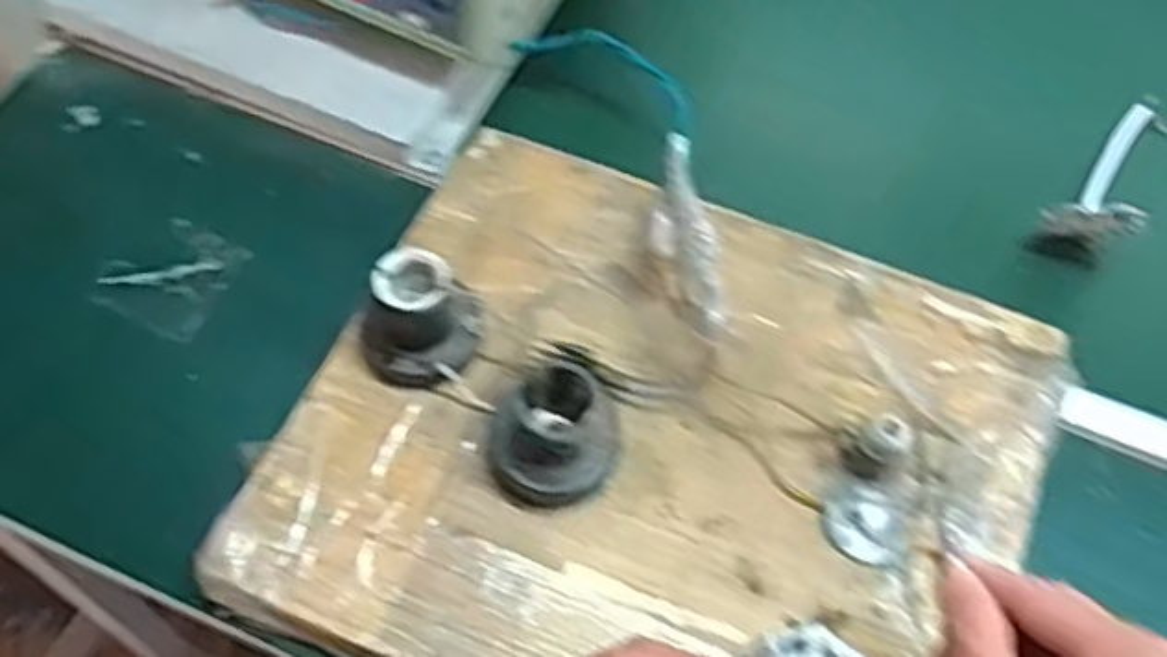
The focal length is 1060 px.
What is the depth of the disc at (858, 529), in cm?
47.1
